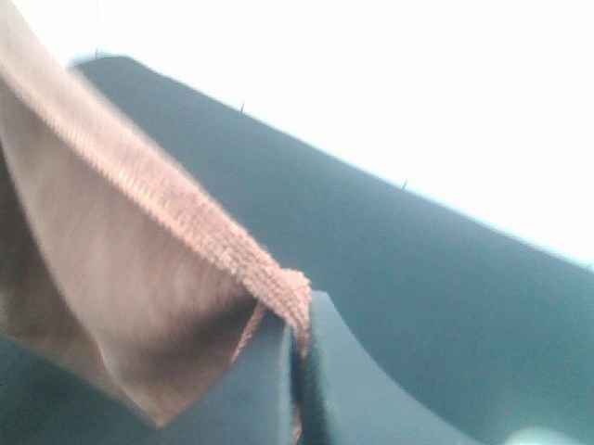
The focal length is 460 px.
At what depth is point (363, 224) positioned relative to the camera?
541 millimetres

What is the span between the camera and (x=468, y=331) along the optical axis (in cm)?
45.3

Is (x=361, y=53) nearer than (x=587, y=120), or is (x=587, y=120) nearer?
(x=587, y=120)

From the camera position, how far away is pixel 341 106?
72.3 centimetres

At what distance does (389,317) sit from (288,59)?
1.478ft

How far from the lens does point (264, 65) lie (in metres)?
0.75

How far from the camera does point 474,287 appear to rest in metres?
0.50

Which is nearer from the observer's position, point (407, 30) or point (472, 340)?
point (472, 340)

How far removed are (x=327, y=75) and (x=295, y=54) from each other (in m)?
0.06

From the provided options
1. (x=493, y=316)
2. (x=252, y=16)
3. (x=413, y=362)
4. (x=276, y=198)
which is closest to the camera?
(x=413, y=362)

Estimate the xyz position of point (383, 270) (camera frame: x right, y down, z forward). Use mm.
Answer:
(92, 68, 492)

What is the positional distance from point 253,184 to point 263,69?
0.28 m

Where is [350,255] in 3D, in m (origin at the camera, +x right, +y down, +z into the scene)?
(0.057, 0.053, 0.498)

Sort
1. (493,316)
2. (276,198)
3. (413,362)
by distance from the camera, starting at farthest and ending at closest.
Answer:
(276,198) → (493,316) → (413,362)

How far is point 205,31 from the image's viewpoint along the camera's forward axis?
2.533ft

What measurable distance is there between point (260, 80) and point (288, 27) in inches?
4.01

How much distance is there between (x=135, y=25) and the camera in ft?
2.71

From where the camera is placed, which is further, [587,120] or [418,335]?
[587,120]

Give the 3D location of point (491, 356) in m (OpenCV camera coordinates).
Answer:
(0.181, 0.140, 0.436)

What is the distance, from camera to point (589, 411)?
1.340 ft

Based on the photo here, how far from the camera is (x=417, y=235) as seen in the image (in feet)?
1.79

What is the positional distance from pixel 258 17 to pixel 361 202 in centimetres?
34.9

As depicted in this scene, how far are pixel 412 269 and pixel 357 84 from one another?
1.040 ft
